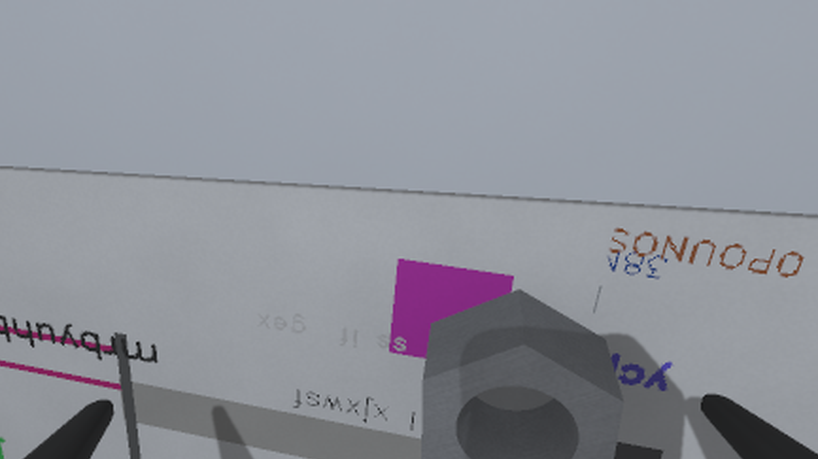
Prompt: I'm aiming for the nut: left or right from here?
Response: Right

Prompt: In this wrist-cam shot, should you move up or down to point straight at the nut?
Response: Down

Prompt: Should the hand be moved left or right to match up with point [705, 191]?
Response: Right

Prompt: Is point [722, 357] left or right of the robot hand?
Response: Right

